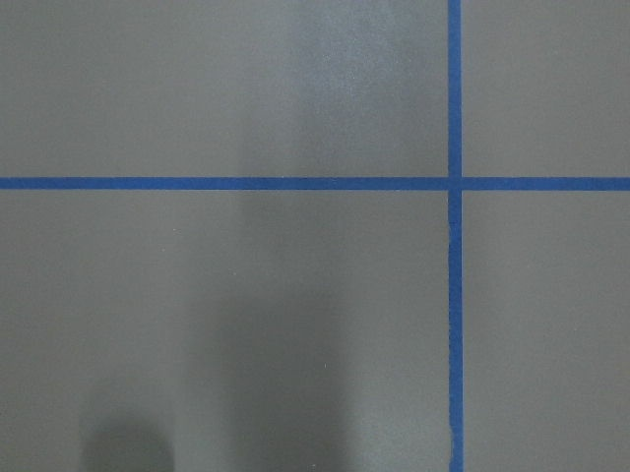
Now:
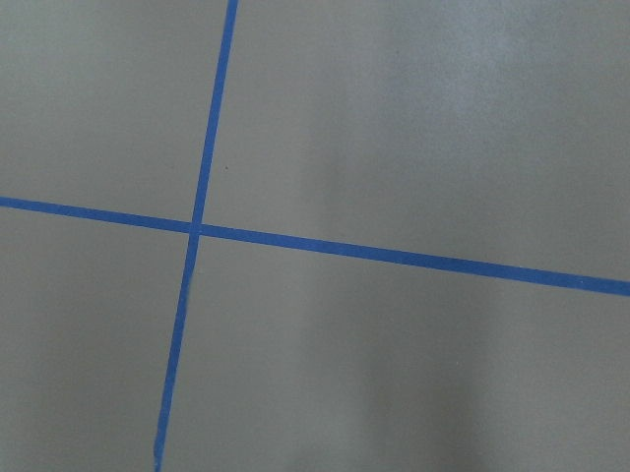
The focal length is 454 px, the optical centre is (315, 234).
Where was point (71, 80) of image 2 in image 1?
out of view
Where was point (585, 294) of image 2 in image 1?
[339, 194]
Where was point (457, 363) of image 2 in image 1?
[236, 275]
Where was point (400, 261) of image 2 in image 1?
[176, 187]
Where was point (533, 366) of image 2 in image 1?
[302, 266]
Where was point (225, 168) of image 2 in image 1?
out of view
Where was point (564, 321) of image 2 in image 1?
[324, 221]
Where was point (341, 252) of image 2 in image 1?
[119, 186]
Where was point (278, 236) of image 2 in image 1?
[55, 179]
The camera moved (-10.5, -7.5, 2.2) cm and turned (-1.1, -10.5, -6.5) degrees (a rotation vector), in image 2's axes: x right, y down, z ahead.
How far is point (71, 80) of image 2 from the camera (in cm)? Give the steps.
In image 1: out of view, so can't triangulate
Depth ≈ 45.4 cm
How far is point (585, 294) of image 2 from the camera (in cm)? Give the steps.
In image 1: (339, 194)
Lens distortion: small
With the camera's turn undone = (339, 194) rotated by (1.1, 10.5, 6.5) degrees = (429, 192)
Disparity in x = 429 - 585 = -156 px
Pixels from centre = 429 - 315 = 114 px
Depth = (focal length * move right - pixels from centre * move ahead) / disparity = (454 * (-10.5) - 114 * 2.2) / (-156) = (-4767 - 250.8) / (-156) = -5017.8 / (-156) = 32.2 cm
